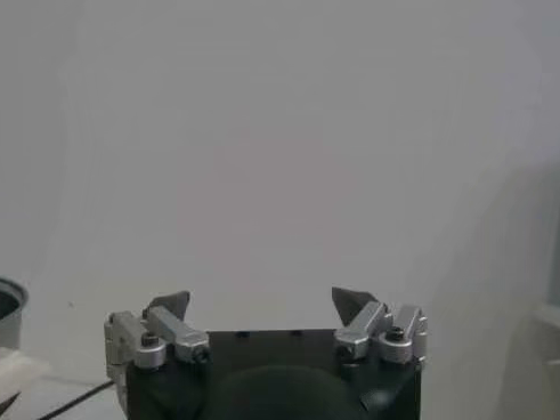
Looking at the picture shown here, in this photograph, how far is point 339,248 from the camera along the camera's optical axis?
583 millimetres

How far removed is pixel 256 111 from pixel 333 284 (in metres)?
0.289

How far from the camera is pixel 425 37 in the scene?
1.862 ft

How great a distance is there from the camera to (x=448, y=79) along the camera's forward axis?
1.876 ft

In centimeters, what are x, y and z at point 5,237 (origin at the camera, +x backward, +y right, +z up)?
(-57.5, -44.8, -4.5)

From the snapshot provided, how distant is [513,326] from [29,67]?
2.741 feet

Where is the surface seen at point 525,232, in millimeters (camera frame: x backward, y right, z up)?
(-584, 364, -34)

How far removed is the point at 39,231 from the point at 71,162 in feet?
0.406

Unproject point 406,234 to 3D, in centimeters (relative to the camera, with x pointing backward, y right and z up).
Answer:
(-58.3, 19.0, -3.7)

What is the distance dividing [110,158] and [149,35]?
0.631ft

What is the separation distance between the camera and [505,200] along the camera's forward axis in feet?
1.911

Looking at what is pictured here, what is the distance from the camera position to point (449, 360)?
589 mm

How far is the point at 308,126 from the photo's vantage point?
0.570 m

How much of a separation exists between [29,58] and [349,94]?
49.0 cm

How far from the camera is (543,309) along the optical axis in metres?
0.553

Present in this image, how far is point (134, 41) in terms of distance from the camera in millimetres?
549

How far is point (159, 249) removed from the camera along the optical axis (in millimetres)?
579

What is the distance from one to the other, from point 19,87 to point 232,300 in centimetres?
46.5
